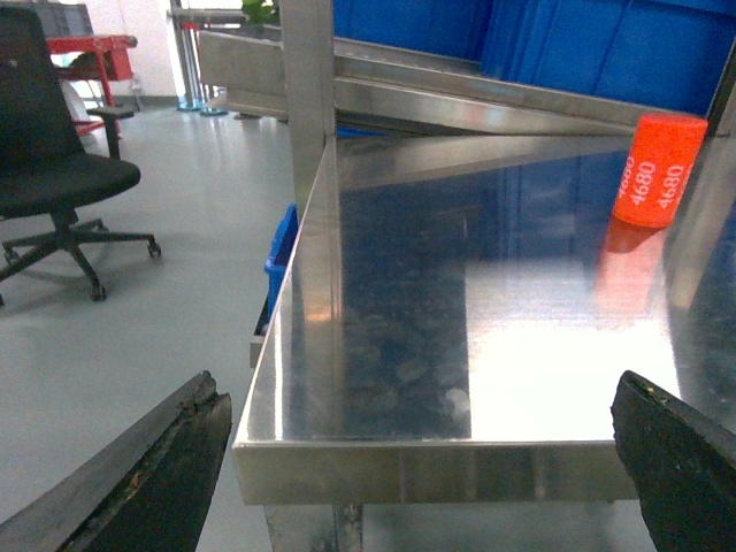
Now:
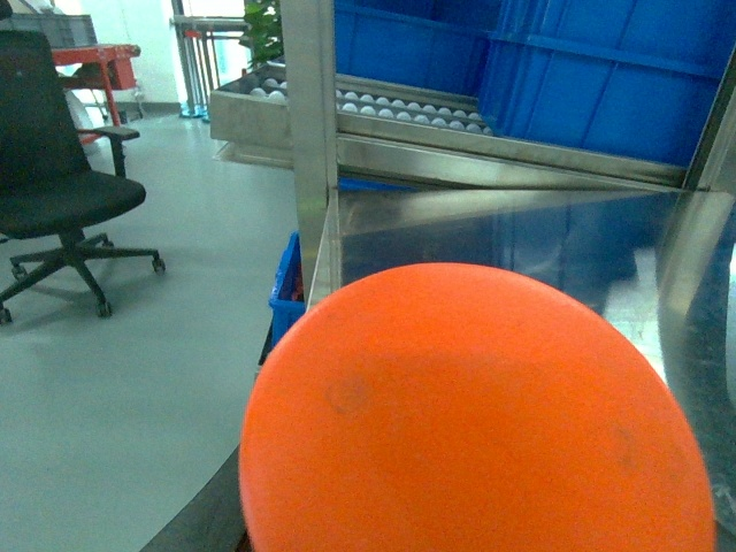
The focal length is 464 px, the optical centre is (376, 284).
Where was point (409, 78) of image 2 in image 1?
[410, 42]
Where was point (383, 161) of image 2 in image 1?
[383, 105]
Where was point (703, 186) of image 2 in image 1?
[722, 132]
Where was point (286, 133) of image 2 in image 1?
[281, 76]
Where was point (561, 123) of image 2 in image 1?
[571, 69]
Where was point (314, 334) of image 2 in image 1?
moved
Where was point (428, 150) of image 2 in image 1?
[431, 93]
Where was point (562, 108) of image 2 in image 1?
[572, 53]
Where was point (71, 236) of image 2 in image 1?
[64, 217]
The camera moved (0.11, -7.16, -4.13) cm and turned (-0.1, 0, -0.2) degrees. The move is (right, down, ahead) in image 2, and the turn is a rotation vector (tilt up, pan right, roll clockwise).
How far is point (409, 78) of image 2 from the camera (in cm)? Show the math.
In image 1: (410, 42)
Lens distortion: small
Corrected for the turn = (410, 42) rotated by (0.1, 0, 0.2) degrees = (411, 41)
Shift in y = 41 - 78 = -37 px
Pixels from centre = 41 - 284 = -243 px
Depth = (focal length * move down - pixels from centre * move ahead) / shift = (464 * (-7.16) - (-243) * (-4.13)) / (-37) = (-3322.24 - 1003.59) / (-37) = -4325.83 / (-37) = 116.9 cm
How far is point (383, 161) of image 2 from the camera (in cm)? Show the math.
In image 1: (383, 105)
Lens distortion: small
Corrected for the turn = (383, 105) rotated by (0.1, 0, 0.2) degrees = (384, 104)
Shift in y = 104 - 161 = -57 px
Pixels from centre = 104 - 284 = -180 px
Depth = (focal length * move down - pixels from centre * move ahead) / shift = (464 * (-7.16) - (-180) * (-4.13)) / (-57) = (-3322.24 - 743.4) / (-57) = -4065.64 / (-57) = 71.3 cm
